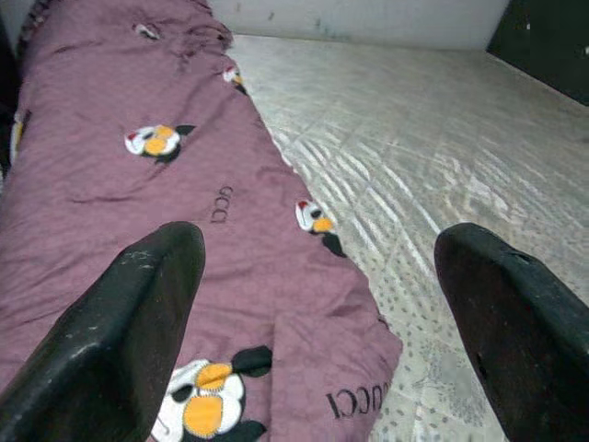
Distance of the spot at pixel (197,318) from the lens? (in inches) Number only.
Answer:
17
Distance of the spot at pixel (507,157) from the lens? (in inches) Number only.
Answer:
36
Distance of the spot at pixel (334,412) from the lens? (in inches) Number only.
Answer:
13
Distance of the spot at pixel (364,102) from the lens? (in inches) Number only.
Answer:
40
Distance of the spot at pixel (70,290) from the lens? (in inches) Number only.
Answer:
17
